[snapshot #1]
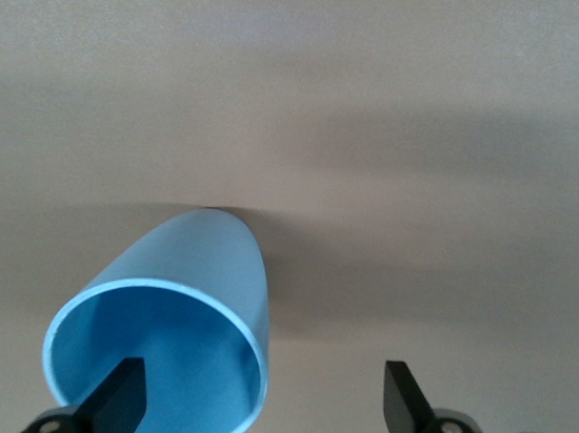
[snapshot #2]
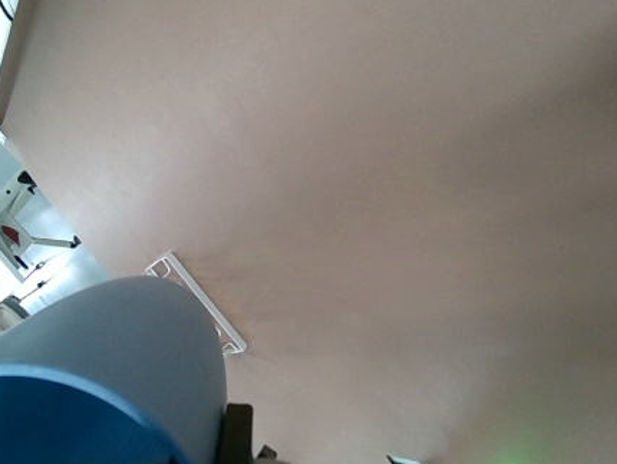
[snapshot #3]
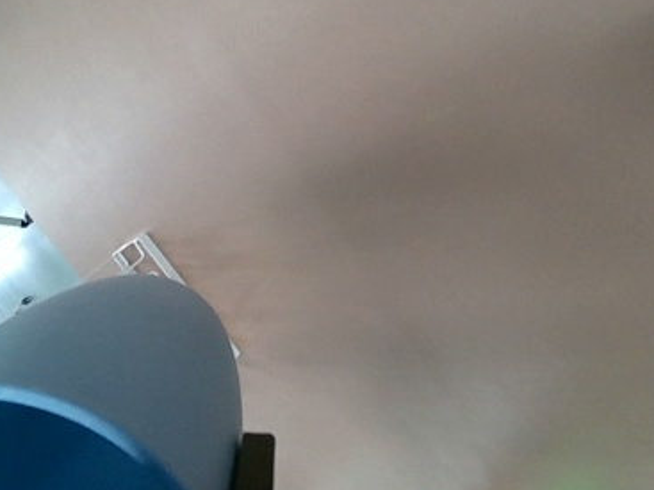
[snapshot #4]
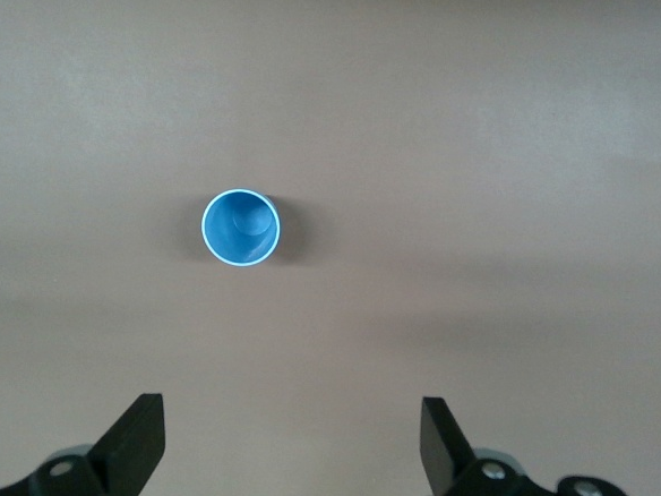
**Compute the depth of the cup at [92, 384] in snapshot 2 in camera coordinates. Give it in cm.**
The camera is 10.5 centimetres from the cup at [92, 384] in snapshot 2.

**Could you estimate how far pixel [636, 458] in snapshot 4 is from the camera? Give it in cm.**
It's 62.7 centimetres away.

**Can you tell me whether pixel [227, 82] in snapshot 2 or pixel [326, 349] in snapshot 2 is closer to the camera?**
That's pixel [227, 82] in snapshot 2.

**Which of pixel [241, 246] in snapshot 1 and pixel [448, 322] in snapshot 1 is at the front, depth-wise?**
That's pixel [241, 246] in snapshot 1.

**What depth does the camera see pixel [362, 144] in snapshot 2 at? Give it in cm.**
55.5 centimetres, roughly.

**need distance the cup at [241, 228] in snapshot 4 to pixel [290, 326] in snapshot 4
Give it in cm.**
Looks like 14.3 centimetres.

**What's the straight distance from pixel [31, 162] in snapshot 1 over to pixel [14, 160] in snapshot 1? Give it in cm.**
Straight line: 0.9 centimetres.

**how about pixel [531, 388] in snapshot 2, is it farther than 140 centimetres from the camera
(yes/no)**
no

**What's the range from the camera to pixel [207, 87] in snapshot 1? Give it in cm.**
I'd estimate 20.6 centimetres.

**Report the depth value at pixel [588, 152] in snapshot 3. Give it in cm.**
Estimated at 45.7 centimetres.

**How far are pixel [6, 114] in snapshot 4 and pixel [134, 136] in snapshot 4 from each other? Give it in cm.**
It's about 15.0 centimetres.

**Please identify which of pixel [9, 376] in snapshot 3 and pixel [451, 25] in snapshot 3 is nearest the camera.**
Pixel [9, 376] in snapshot 3 is nearer.

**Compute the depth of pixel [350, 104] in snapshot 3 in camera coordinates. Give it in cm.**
It's about 56.2 centimetres away.

